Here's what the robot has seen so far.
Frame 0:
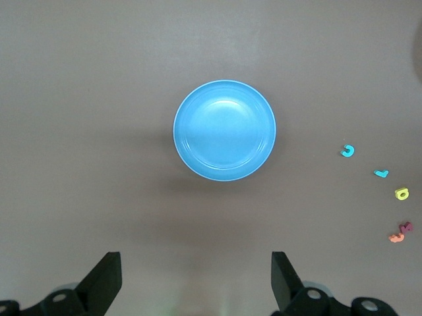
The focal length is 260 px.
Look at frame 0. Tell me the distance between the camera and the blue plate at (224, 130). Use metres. 0.509
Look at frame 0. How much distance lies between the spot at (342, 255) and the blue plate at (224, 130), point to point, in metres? 0.418
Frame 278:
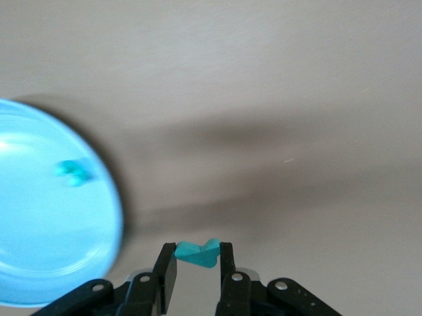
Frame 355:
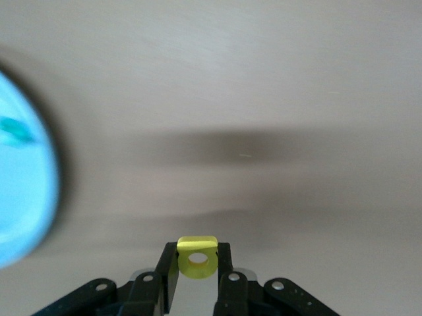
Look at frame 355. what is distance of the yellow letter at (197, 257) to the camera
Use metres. 0.161
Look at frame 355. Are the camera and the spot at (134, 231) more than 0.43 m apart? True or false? false
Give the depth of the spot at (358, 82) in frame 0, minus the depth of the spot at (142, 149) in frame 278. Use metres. 0.265
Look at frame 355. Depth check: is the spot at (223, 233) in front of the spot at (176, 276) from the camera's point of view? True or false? false
